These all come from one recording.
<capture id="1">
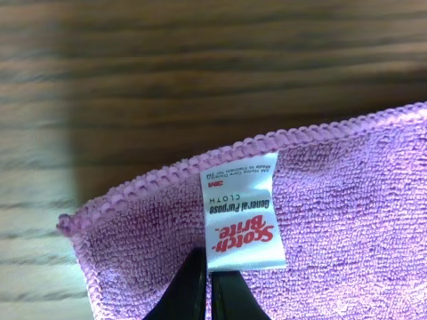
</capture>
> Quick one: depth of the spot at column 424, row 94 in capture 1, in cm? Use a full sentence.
By my estimate, the spot at column 424, row 94 in capture 1 is 8.8 cm from the camera.
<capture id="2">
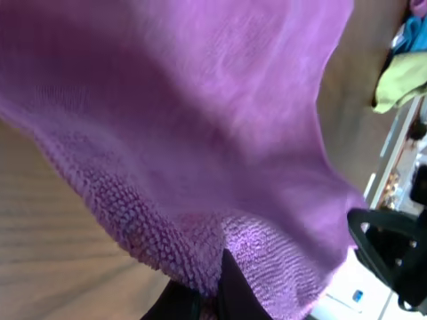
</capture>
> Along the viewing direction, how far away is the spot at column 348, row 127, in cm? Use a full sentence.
The distance from the camera to the spot at column 348, row 127 is 52.9 cm.
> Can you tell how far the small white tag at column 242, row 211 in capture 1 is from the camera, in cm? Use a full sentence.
The camera's distance to the small white tag at column 242, row 211 in capture 1 comes out to 8.8 cm.
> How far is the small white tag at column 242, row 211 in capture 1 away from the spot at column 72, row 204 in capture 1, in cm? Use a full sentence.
The direct distance between the small white tag at column 242, row 211 in capture 1 and the spot at column 72, row 204 in capture 1 works out to 5.1 cm.
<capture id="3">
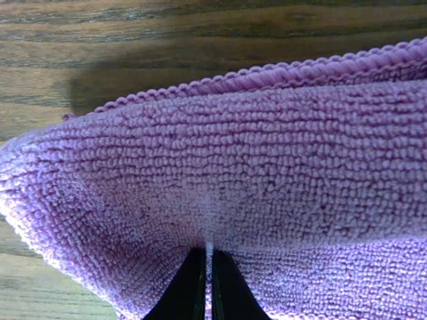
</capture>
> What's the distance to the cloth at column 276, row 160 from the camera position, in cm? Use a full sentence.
The cloth at column 276, row 160 appears at a camera distance of 7.0 cm.
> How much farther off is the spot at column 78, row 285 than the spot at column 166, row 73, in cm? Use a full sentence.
From the viewpoint, the spot at column 78, row 285 is farther than the spot at column 166, row 73 by approximately 3.4 cm.
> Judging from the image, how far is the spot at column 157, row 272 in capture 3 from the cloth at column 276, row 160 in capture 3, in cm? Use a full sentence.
The estimated distance from the cloth at column 276, row 160 in capture 3 to the spot at column 157, row 272 in capture 3 is 5.4 cm.
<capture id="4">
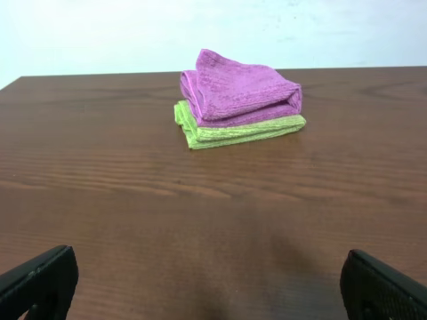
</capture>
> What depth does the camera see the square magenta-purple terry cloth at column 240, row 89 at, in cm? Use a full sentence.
Looking through the camera, the square magenta-purple terry cloth at column 240, row 89 is about 37.5 cm away.
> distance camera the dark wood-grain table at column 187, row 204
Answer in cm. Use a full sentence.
Looking through the camera, the dark wood-grain table at column 187, row 204 is about 30.9 cm away.
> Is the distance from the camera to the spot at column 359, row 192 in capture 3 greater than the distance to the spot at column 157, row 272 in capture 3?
no
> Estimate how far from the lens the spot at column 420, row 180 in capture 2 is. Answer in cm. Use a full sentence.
Seen from the camera, the spot at column 420, row 180 in capture 2 lies at a depth of 29.6 cm.
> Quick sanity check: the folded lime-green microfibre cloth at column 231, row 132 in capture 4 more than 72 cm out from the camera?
no
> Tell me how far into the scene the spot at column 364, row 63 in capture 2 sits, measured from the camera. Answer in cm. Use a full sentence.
Along the camera's viewing axis, the spot at column 364, row 63 in capture 2 is 46.8 cm out.
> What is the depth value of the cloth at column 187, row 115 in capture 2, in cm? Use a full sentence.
By my estimate, the cloth at column 187, row 115 in capture 2 is 18.2 cm from the camera.
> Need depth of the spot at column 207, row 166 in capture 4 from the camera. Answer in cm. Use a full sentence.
The picture puts the spot at column 207, row 166 in capture 4 at a depth of 35.5 cm.
